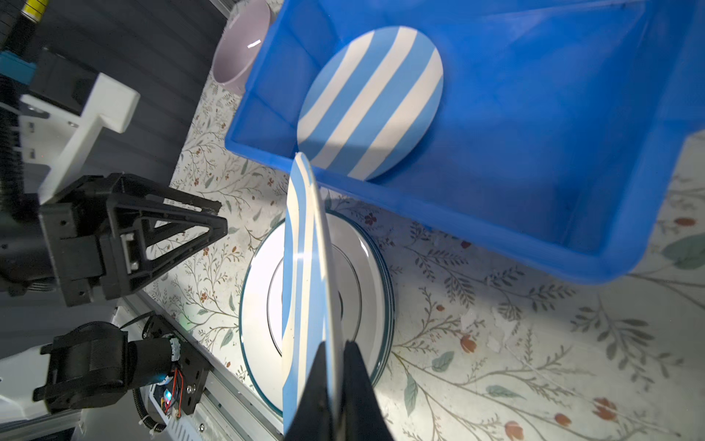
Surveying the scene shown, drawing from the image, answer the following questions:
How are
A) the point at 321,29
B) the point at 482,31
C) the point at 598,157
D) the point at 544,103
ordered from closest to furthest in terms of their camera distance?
the point at 598,157 → the point at 544,103 → the point at 482,31 → the point at 321,29

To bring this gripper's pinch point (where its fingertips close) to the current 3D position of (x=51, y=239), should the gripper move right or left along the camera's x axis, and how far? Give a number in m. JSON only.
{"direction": "left", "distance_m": 0.169}

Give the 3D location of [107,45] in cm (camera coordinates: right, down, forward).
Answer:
(-49.0, -33.6, 52.1)

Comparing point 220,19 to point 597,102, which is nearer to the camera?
point 597,102

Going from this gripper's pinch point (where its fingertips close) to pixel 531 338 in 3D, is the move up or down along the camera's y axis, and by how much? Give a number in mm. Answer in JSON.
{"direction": "down", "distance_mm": 37}

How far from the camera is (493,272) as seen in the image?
21.0cm

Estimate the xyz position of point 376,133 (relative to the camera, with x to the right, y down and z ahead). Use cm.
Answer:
(4.3, -9.0, 29.3)

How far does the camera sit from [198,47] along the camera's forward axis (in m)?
0.660

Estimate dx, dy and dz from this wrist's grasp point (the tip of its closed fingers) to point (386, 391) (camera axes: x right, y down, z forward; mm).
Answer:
(45, 104, 138)

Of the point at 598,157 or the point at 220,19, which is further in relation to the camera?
the point at 220,19

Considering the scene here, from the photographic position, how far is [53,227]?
0.145m

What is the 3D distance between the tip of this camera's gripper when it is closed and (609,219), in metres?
0.139

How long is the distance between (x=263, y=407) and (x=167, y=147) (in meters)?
0.613

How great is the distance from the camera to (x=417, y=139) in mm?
260

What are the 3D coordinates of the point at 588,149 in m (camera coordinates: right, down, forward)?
(0.192, -0.047, 0.191)

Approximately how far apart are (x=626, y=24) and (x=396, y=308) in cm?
29.1

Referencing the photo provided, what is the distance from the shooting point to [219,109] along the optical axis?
21.87 inches

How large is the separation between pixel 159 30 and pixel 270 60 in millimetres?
491

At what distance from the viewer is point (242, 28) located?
471 mm

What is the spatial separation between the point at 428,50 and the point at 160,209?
0.301 meters

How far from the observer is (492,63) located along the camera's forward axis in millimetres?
247

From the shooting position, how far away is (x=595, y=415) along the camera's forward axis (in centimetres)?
16.1

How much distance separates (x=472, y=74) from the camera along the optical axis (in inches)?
10.03

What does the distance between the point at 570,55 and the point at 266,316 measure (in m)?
0.394

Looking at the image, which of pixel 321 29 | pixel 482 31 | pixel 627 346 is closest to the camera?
pixel 627 346

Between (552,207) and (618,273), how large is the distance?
106 millimetres

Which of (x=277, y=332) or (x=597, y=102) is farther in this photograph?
(x=277, y=332)
